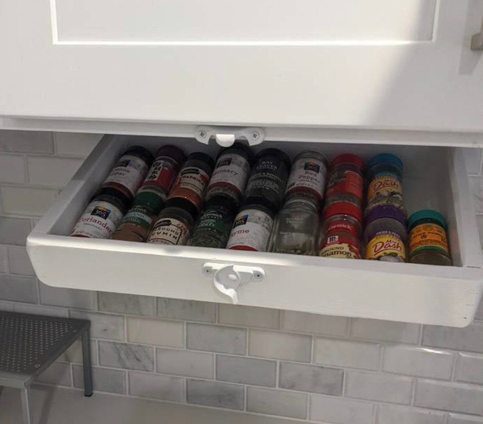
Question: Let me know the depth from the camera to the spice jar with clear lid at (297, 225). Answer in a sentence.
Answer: The spice jar with clear lid at (297, 225) has a depth from the camera of 1.125 metres.

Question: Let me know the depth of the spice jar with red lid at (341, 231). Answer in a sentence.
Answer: The spice jar with red lid at (341, 231) has a depth from the camera of 1.106 metres.

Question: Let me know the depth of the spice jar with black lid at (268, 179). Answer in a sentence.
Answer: The spice jar with black lid at (268, 179) has a depth from the camera of 1.185 metres.

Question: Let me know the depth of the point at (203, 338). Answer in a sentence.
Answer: The point at (203, 338) has a depth from the camera of 1.449 metres.

